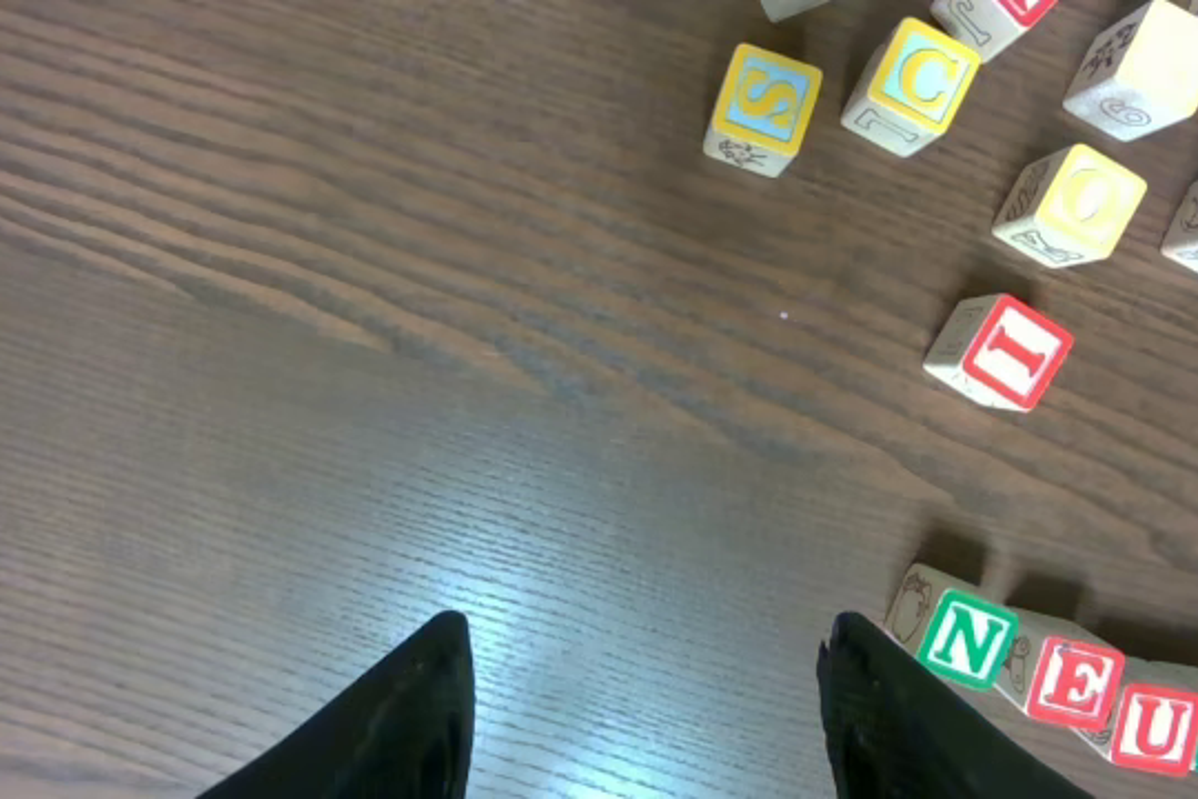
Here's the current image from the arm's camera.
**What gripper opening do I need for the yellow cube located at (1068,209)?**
about 3.9 cm

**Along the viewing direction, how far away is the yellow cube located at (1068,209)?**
about 23.9 cm

